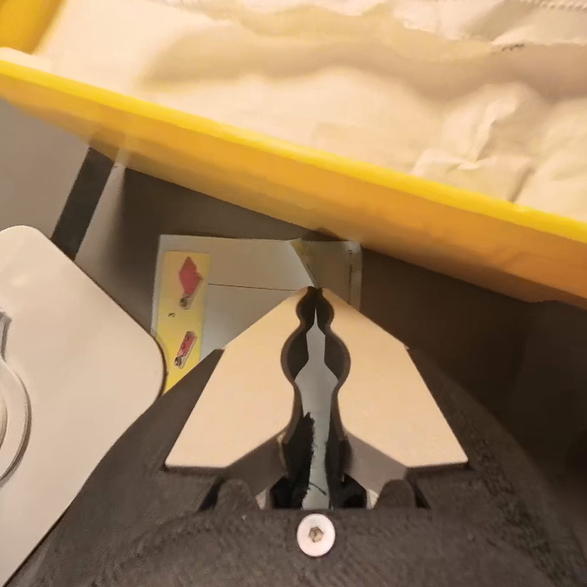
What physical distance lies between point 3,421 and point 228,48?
23.1 cm

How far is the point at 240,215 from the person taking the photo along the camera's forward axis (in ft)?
0.663

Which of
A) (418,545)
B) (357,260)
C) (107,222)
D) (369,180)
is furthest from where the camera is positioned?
(107,222)

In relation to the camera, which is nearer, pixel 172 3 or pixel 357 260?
pixel 172 3

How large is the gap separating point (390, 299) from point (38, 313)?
0.220 m

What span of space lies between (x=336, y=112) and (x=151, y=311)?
152 mm

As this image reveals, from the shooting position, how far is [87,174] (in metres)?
0.235

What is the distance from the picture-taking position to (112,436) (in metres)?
0.184

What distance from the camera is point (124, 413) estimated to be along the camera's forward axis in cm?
18.5

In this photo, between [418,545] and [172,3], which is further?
[172,3]

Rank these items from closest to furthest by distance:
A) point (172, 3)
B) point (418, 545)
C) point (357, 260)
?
1. point (418, 545)
2. point (172, 3)
3. point (357, 260)

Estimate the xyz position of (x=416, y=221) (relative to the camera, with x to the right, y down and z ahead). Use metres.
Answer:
(0.038, -0.021, 0.095)

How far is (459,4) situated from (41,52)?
181 mm

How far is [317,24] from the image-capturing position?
4.47 inches

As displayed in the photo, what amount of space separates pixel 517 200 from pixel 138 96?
144 millimetres

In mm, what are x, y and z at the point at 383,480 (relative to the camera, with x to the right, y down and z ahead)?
(20, 41, 63)

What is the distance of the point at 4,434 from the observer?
193 millimetres

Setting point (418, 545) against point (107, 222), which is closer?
point (418, 545)

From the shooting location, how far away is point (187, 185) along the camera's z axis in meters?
0.201

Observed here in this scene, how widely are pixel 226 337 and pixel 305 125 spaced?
118mm

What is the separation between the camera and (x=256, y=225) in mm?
198

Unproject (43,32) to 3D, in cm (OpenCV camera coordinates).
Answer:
(-11.7, -12.1, 17.2)

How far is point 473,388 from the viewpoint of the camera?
5.88 inches
